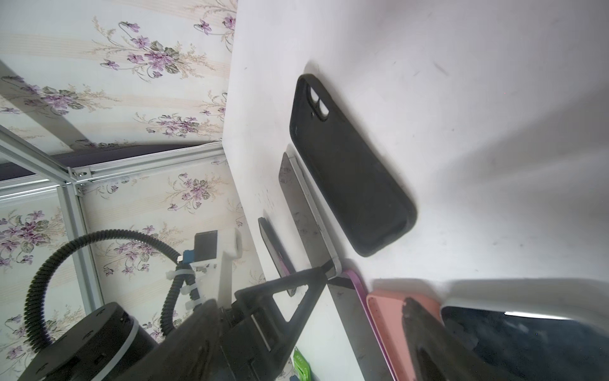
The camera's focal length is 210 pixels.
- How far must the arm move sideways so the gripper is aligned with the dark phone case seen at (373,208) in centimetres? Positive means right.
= 5.0
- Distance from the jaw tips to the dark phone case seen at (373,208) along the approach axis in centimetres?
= 8.0
